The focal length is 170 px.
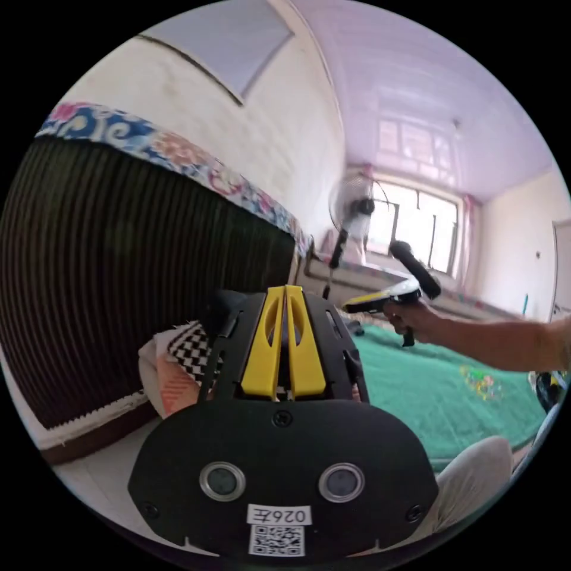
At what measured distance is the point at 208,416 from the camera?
0.04 m

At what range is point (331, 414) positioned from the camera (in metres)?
0.05

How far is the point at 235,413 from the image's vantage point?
1.85 inches

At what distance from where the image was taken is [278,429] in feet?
0.14

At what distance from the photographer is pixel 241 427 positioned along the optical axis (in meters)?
0.04

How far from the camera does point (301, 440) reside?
40mm

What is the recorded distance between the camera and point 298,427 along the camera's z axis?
44 millimetres

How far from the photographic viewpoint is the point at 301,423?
0.04m

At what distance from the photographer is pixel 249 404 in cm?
5.0
